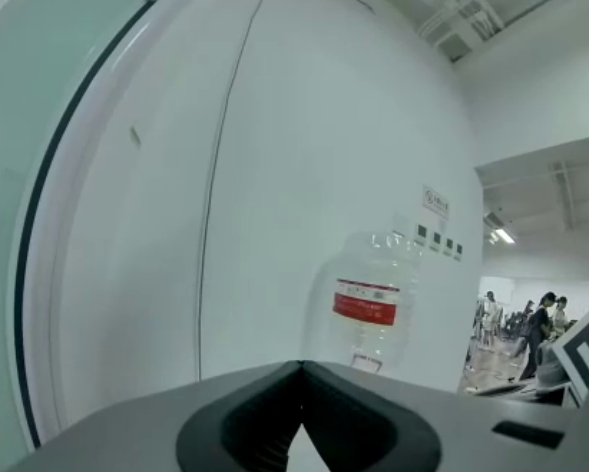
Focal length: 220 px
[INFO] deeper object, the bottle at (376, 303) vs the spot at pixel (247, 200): spot at pixel (247, 200)
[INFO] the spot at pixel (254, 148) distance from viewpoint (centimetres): 65.9
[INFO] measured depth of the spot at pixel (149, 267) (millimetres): 511
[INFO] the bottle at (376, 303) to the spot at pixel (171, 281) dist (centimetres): 54.0
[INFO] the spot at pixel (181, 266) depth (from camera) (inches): 21.4
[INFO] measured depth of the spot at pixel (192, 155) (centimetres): 58.7
